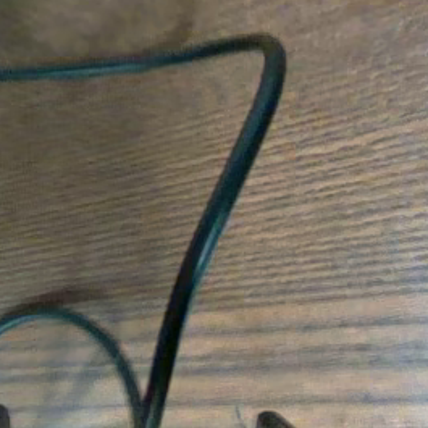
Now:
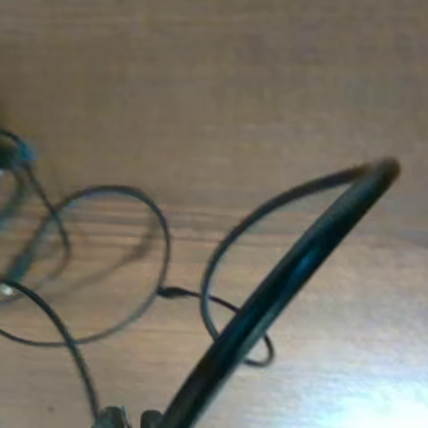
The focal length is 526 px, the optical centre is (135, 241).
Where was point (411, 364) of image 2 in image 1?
out of view
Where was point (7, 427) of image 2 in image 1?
out of view
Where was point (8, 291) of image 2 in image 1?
out of view
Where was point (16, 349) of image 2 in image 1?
out of view
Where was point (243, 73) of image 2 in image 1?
out of view
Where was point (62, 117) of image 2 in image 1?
out of view
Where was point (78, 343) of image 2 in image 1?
out of view
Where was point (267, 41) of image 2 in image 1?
out of view
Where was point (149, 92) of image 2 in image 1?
out of view
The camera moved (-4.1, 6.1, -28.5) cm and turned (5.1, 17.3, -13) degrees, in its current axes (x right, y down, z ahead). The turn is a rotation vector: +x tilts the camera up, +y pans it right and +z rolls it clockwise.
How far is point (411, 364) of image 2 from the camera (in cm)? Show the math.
Same point in image 1: out of view, so can't triangulate
Depth ≈ 41.2 cm
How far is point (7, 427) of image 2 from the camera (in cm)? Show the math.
Same point in image 1: out of view, so can't triangulate
Depth ≈ 43.9 cm
